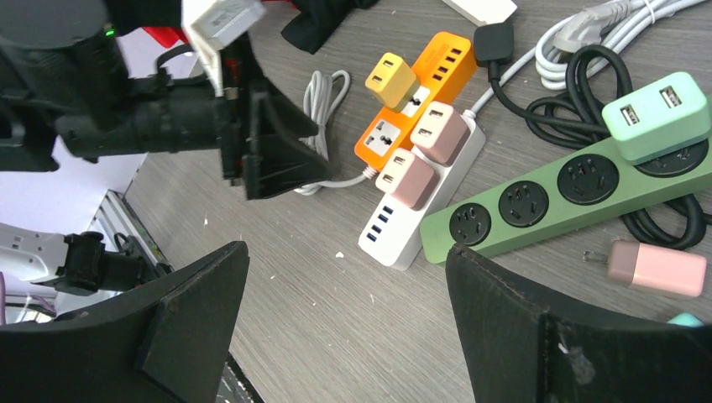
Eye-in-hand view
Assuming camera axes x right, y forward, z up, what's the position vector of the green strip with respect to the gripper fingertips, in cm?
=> (13.9, 11.4, 1.8)
